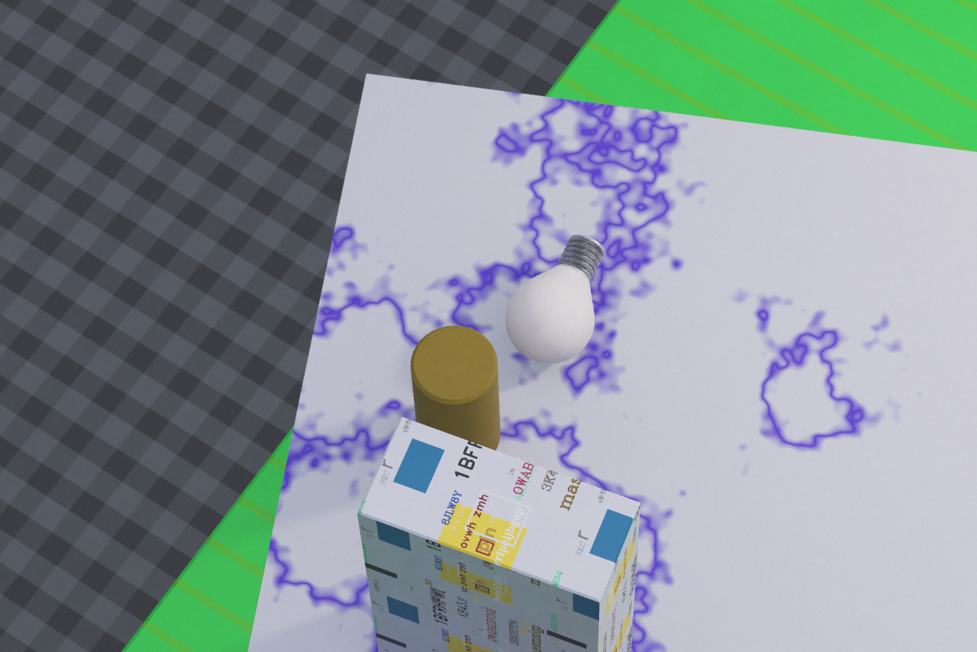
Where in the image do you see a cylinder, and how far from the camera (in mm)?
(457, 385), 1221 mm

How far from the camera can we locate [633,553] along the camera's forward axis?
112.6 centimetres

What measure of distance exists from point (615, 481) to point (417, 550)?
0.192 metres

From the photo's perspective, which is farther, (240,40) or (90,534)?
(240,40)

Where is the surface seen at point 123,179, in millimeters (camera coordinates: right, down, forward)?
(-278, -112, 2321)

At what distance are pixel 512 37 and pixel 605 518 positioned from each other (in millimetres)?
1311

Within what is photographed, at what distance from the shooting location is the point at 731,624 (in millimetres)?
1249

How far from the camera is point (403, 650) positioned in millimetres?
1212

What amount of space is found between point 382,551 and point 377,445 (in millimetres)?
171

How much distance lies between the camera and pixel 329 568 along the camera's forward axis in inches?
49.75

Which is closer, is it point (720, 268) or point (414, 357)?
point (414, 357)

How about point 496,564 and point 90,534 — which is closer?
point 496,564

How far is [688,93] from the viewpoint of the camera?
1360 mm

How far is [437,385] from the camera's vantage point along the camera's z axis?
122.1 cm

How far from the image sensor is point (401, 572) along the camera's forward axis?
113.3 centimetres

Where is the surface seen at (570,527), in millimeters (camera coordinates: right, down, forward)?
(29, 72, 1091)

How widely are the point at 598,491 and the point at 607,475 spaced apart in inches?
7.21

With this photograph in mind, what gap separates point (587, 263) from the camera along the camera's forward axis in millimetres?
1295
